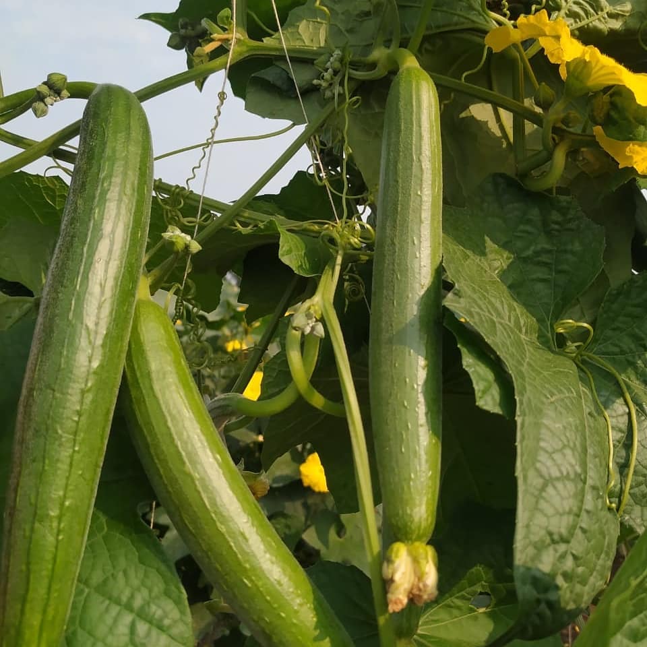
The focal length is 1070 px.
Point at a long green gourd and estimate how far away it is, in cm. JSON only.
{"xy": [410, 333], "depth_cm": 60.3}
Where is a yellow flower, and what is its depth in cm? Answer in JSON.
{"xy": [542, 33], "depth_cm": 69.2}
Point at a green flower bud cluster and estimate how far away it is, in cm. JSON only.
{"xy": [330, 75], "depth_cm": 77.5}
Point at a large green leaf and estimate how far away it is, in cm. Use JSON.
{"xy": [551, 398], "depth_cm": 59.7}
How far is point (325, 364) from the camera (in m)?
0.738
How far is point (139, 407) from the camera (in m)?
0.596
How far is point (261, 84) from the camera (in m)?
0.828
